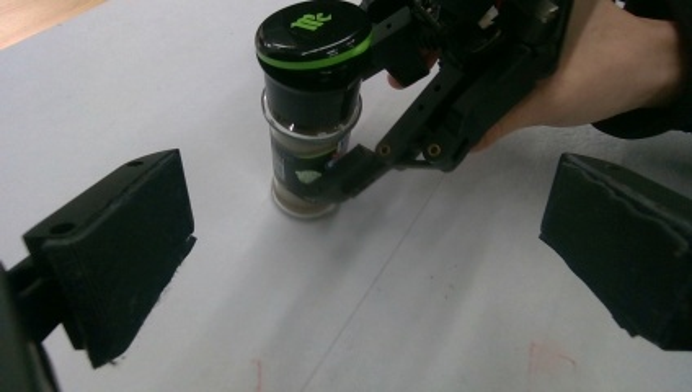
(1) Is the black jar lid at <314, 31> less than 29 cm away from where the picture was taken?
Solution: yes
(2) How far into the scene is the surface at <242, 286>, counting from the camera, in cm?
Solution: 18.2 cm
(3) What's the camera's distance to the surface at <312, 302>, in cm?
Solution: 18.2 cm
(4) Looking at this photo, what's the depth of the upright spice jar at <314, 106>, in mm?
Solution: 129 mm
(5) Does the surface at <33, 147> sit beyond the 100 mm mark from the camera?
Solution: yes
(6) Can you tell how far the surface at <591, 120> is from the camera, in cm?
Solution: 17.5 cm
